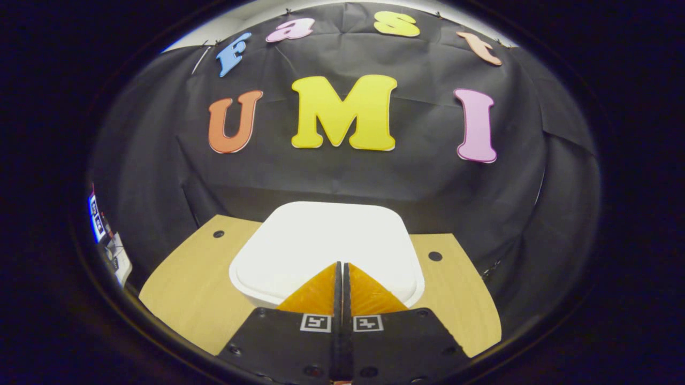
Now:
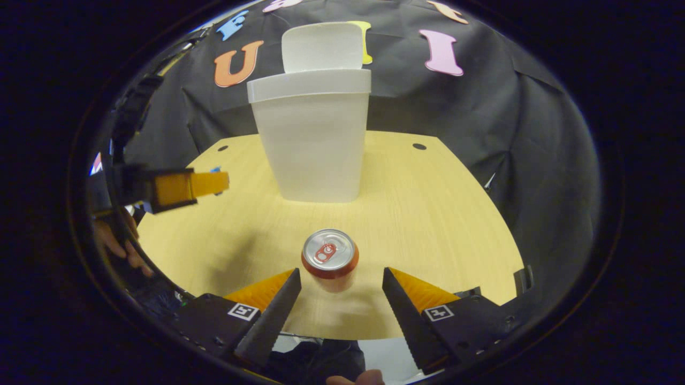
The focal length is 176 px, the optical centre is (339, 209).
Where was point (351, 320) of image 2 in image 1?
out of view
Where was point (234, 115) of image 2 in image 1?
[231, 193]
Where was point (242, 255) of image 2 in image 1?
out of view
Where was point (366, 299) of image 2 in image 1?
out of view
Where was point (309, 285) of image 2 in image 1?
out of view
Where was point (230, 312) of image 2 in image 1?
on the gripper
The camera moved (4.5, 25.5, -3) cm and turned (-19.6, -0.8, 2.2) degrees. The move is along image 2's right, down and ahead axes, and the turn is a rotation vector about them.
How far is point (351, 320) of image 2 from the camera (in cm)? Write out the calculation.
Same point in image 1: out of view, so can't triangulate
Estimated depth ≈ 19.8 cm
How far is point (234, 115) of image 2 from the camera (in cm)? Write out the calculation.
Same point in image 1: (231, 193)
Lens distortion: too large to triangulate
Estimated depth ≈ 63.6 cm
